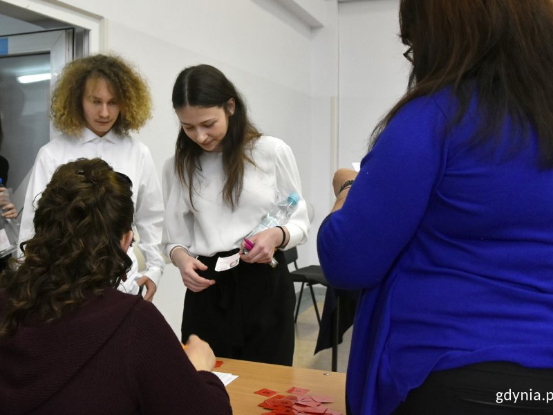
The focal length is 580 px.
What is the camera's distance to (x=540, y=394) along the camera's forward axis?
2.72ft

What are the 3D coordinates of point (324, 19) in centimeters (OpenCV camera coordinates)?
(58, -228, 706)

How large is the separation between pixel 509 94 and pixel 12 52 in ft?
10.3

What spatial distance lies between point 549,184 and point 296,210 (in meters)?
1.24

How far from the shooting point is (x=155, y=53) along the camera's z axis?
387cm

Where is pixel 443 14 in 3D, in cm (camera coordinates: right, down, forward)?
(26, -31, 93)

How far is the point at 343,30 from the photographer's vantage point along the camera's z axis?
7276mm

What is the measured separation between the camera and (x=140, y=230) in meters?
2.35

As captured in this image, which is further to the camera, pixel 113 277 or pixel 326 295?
pixel 326 295

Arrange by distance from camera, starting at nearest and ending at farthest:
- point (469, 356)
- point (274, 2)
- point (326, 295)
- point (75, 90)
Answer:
point (469, 356) → point (75, 90) → point (326, 295) → point (274, 2)

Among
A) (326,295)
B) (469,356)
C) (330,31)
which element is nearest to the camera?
(469,356)

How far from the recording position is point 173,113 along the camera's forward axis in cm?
408

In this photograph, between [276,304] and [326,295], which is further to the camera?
[326,295]

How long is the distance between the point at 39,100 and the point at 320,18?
4376 mm

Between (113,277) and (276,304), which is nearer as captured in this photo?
(113,277)

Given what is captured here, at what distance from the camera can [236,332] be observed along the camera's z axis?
194 centimetres

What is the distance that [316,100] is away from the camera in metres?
7.26

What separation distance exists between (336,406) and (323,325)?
4.32 feet

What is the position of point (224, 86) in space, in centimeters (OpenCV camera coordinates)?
(-18, -41, 195)

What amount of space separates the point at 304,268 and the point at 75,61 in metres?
2.96

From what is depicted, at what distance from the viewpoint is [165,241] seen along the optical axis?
2.10m

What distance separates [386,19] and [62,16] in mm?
4923

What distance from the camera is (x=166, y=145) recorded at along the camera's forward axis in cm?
404
